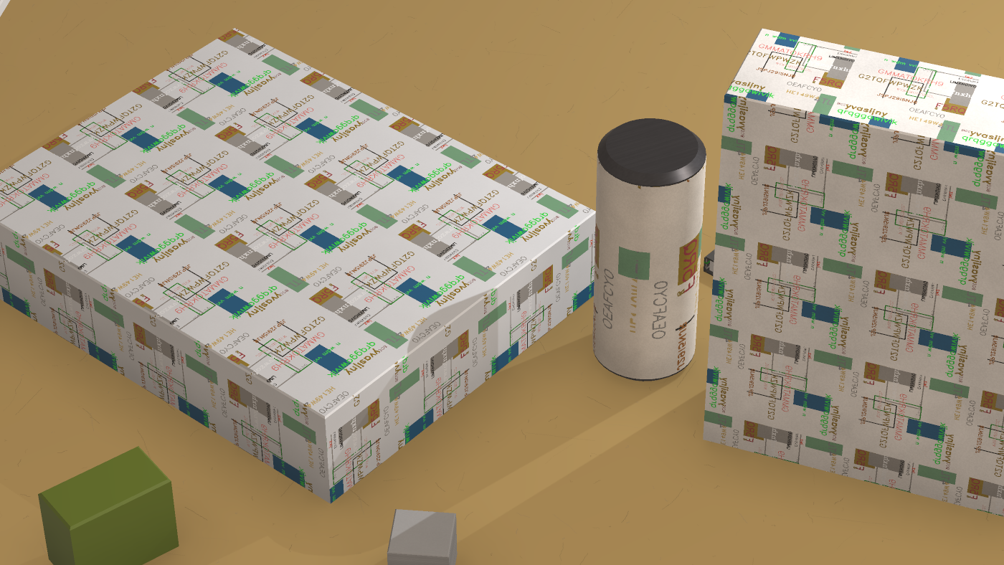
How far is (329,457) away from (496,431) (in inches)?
3.92

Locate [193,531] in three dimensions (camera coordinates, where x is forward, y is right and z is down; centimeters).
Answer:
(125.2, -14.8, 12.0)

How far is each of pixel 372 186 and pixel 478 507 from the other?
19.8cm

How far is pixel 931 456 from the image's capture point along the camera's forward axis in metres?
1.250

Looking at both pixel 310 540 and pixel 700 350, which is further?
pixel 700 350

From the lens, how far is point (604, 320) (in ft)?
4.319

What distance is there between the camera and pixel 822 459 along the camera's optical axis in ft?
4.192

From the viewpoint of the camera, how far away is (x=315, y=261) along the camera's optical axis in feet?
4.326

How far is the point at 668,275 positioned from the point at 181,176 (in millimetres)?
271

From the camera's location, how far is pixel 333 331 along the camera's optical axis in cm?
127.7

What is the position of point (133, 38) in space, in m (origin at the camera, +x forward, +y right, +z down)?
(1.574, -0.223, -0.148)

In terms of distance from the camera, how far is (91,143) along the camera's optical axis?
1396 millimetres

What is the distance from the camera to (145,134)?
140.2 cm

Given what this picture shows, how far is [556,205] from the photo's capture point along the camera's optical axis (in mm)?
1353

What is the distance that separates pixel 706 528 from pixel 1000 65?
0.434 metres

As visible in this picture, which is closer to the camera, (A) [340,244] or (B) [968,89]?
(B) [968,89]

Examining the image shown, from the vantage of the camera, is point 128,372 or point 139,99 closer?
point 128,372
